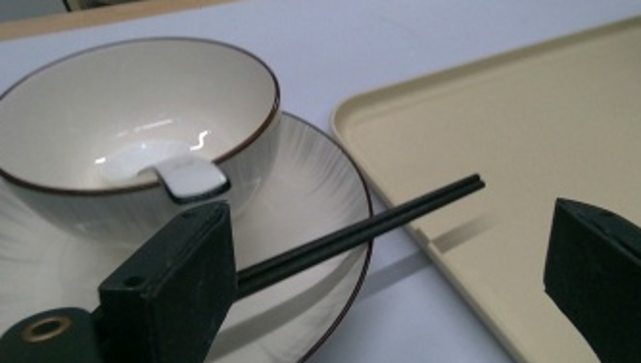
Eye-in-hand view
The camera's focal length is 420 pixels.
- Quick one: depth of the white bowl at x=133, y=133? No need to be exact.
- ~223 millimetres
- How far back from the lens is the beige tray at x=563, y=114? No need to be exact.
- ~293 millimetres
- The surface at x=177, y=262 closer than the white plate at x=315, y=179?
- yes
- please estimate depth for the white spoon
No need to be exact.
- ~127 millimetres
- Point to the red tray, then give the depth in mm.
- no red tray in this image
